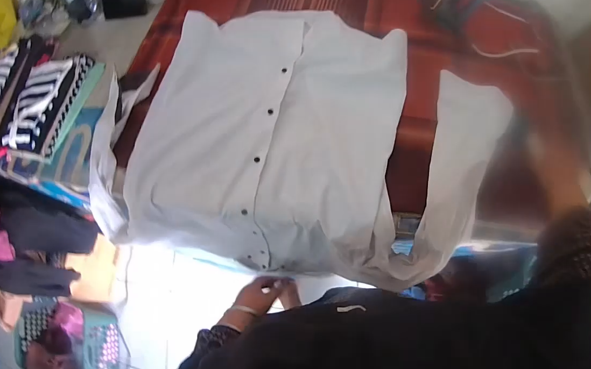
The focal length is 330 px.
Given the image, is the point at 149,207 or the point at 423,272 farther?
the point at 149,207

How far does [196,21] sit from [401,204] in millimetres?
538

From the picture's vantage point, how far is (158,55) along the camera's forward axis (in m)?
0.648

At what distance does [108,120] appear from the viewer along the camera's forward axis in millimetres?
579

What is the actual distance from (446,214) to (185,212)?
44.7 cm

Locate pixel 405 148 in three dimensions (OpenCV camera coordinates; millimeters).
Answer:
(179, -61, 522)

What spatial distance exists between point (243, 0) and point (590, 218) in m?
0.802

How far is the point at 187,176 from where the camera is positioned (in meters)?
0.539

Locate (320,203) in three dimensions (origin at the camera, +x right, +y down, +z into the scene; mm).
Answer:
(38, 29, 503)

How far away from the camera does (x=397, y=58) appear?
55.5 cm

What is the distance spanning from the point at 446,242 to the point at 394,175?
13.5 centimetres

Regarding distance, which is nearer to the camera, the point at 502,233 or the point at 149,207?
the point at 502,233

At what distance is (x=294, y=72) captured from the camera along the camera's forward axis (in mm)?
576

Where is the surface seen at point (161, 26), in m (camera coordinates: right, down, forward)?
(-0.333, -0.376, 0.687)

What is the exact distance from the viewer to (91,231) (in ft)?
3.759

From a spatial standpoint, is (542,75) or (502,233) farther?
(542,75)

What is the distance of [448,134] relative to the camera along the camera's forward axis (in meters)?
0.507

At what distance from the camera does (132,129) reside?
0.597m

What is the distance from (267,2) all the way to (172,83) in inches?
11.71

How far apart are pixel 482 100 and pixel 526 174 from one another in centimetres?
17.6

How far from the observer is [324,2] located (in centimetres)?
67.4
